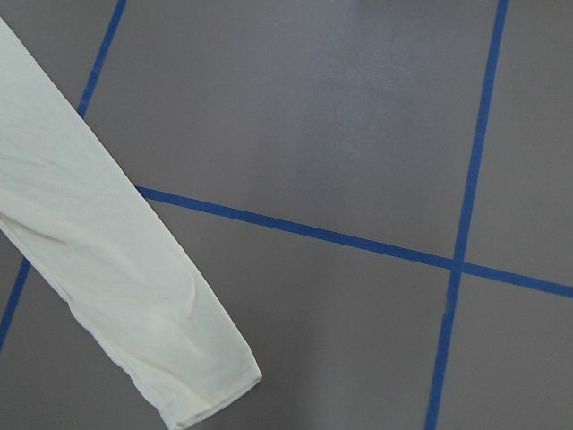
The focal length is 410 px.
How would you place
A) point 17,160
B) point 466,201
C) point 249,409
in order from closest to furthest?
point 249,409
point 466,201
point 17,160

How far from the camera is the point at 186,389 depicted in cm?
37.0

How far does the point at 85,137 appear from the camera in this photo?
425mm

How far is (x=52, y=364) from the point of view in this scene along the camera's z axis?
38.4cm

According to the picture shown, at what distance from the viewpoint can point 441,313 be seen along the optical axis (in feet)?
1.225

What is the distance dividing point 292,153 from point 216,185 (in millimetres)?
82

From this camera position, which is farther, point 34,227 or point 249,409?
point 34,227

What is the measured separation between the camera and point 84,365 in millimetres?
382

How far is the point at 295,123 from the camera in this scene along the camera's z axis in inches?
16.36

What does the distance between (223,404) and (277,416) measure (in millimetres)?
49

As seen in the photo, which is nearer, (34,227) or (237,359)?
(237,359)

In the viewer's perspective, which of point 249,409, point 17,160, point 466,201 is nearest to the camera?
point 249,409

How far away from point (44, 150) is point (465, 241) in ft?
1.400

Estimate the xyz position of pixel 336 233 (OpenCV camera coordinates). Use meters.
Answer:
(0.046, 0.019, 0.392)

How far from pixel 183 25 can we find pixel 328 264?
0.972 feet

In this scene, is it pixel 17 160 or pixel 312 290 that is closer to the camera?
pixel 312 290

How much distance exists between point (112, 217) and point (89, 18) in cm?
22.7

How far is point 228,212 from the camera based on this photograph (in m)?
0.402

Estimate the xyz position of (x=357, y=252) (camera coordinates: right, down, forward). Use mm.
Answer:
(66, 36, 388)

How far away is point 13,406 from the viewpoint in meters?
0.378

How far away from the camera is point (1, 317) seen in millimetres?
395

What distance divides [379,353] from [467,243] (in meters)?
0.130

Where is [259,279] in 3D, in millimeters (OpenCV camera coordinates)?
(-27, 62, 388)
